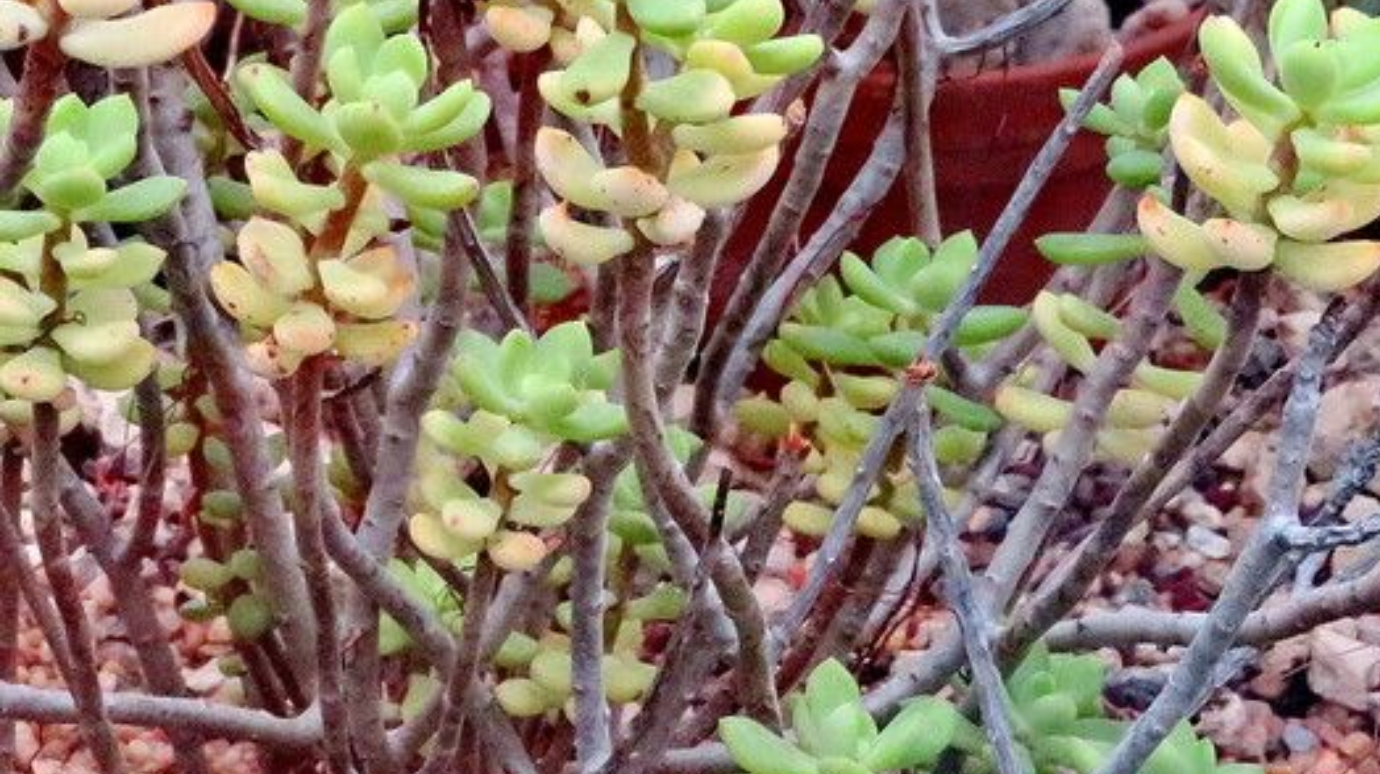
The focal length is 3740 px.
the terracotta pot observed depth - 722 millimetres
